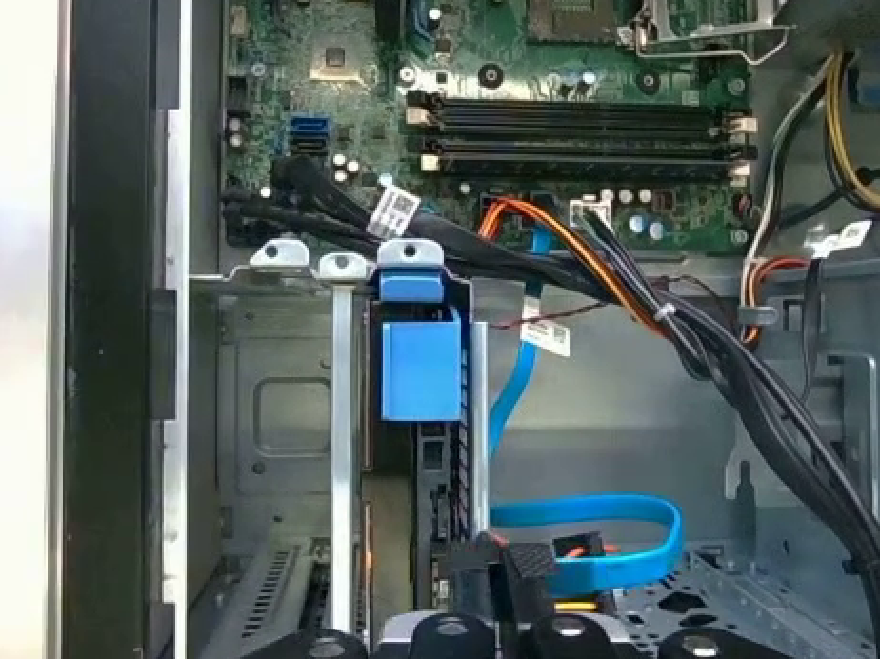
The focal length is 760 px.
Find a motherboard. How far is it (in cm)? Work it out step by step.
Pixel: (480, 10)
Edge pixels: (230, 25), (753, 37)
Apparent size = sqrt((753 - 230)^2 + (37 - 25)^2) = 523 px
True size ≈ 23.7 cm
Depth = focal length * true size / apparent size = 760 * 23.7 / 523 = 34.4 cm
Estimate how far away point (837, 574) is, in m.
0.298
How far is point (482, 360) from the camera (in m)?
0.212
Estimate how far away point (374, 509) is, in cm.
20.3
